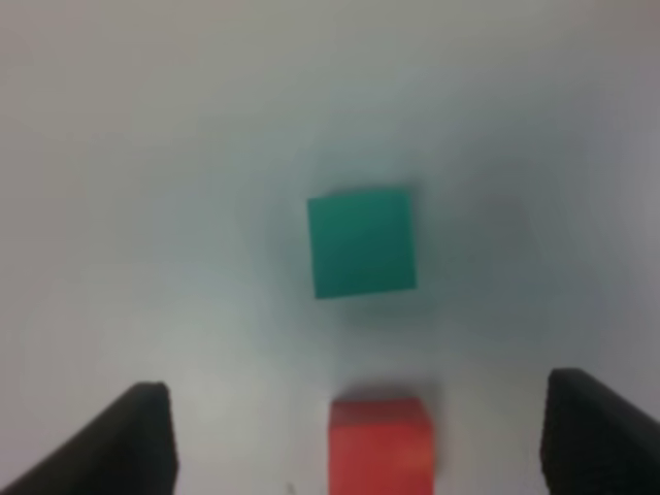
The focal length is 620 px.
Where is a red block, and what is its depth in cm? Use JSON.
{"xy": [382, 438], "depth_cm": 23.0}
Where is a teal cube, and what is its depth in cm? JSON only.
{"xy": [361, 231], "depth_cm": 23.0}
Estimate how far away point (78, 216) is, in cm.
26.5
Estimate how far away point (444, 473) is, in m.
0.256
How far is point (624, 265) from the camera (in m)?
0.257
